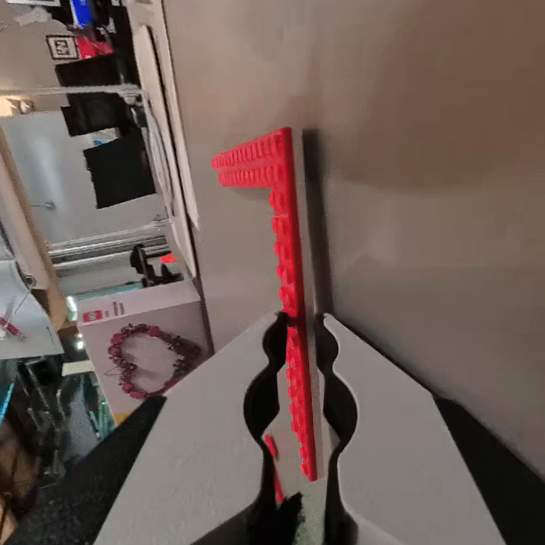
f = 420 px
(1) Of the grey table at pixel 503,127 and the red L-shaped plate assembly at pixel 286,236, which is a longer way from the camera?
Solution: The red L-shaped plate assembly
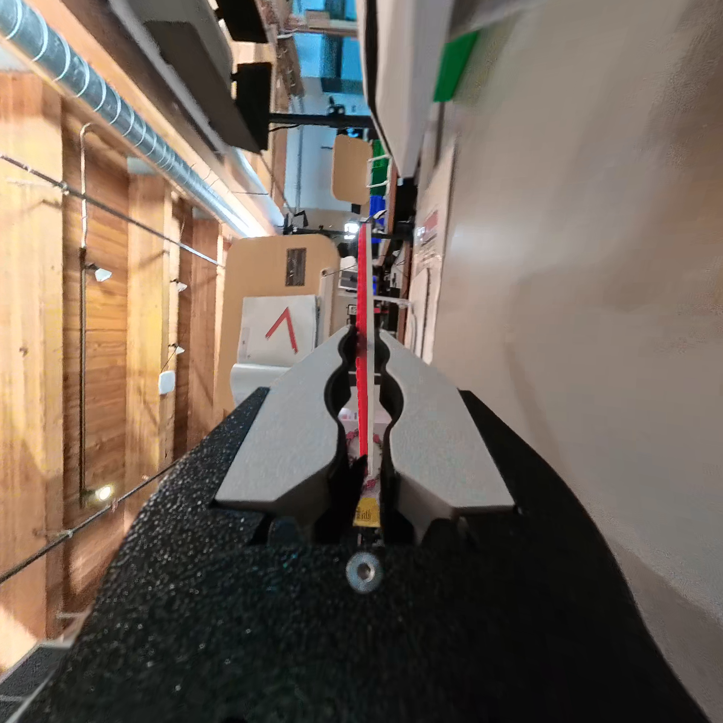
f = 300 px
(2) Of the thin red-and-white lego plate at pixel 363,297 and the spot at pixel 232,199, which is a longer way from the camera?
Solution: The spot at pixel 232,199
